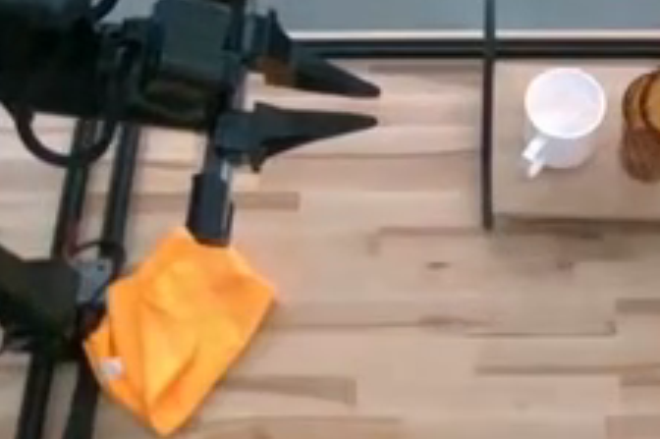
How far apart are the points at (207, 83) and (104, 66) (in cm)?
7.7
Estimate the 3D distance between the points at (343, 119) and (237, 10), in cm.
8.7
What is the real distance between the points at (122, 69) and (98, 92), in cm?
1.9
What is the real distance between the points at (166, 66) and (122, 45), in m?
0.07
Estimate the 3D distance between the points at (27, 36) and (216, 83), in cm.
9.2
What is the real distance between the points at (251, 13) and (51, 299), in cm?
48.3
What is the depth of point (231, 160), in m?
0.53
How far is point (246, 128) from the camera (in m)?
0.52
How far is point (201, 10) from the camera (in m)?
0.47
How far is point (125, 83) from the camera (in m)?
0.51
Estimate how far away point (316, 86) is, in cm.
56.3
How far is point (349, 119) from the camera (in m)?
0.55
